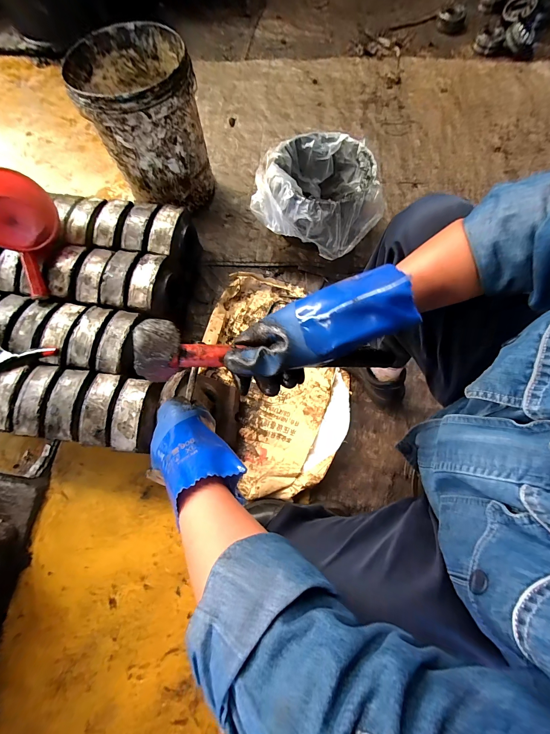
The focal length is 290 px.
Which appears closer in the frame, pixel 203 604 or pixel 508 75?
pixel 203 604

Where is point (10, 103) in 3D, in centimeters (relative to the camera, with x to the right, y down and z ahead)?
(-103.4, -103.2, 112.2)

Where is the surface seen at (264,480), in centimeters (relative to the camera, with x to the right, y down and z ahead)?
(-2.5, 27.3, 69.0)

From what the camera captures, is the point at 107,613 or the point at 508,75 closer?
the point at 107,613

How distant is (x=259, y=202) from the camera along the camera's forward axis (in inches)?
31.01

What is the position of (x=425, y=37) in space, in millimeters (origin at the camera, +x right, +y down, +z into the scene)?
(531, -1164, 1013)

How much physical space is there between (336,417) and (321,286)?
0.389 meters

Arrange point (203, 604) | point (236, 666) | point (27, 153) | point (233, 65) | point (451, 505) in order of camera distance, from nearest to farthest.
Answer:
point (236, 666) < point (203, 604) < point (451, 505) < point (27, 153) < point (233, 65)

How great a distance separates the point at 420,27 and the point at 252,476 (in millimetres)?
1603

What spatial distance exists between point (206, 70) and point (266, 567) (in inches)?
65.86

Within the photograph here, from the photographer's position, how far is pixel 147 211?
75.9cm

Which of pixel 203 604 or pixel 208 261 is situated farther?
pixel 208 261

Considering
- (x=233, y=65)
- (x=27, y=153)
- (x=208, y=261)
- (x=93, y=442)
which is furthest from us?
(x=233, y=65)

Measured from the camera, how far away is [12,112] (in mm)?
1104

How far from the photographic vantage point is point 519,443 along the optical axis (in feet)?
0.731

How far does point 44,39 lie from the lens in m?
1.193

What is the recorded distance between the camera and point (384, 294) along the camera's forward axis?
0.271 metres

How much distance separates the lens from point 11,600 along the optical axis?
0.639m

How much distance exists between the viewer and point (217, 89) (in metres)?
1.097

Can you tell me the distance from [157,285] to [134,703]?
36.31 inches

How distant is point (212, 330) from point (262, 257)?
0.975ft

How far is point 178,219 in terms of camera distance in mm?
752

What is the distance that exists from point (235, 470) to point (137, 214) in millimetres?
751
